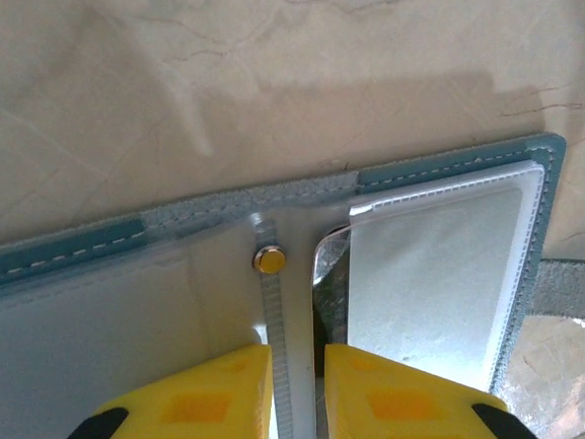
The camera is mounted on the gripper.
closer one? the open teal-blue bifold card holder at column 77, row 248 / the point at column 541, row 189 Should be the open teal-blue bifold card holder at column 77, row 248.
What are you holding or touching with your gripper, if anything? It isn't clear that the gripper is holding anything, though its fingertips are right over the middle of the holder.
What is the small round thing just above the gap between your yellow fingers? a gold-coloured metal snap or stud
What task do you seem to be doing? handling a card holder
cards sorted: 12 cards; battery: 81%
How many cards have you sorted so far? 12 cards
The point at column 518, row 371 or the point at column 427, row 50: which one is nearer the camera? The point at column 427, row 50 is closest.
